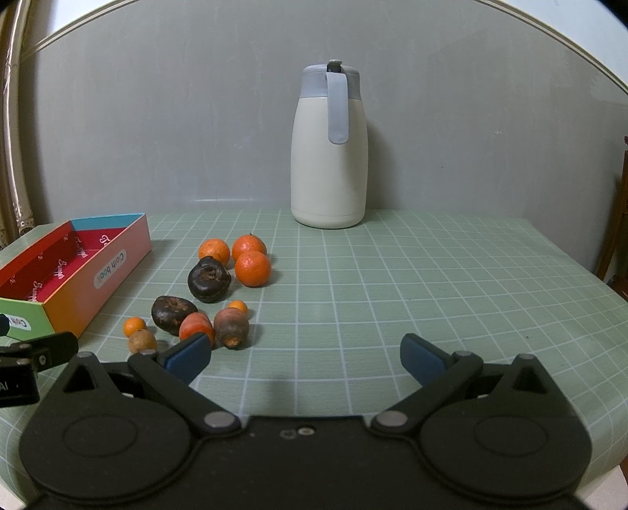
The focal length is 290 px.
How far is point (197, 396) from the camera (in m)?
0.06
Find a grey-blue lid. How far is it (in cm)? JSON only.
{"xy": [314, 82], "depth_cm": 37.2}
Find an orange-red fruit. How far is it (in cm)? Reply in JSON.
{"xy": [251, 264], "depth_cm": 30.5}
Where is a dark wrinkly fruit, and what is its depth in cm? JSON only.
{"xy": [208, 278], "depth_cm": 29.1}
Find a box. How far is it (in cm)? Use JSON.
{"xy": [88, 246], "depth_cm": 39.0}
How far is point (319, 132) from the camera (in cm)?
39.5
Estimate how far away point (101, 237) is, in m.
0.39
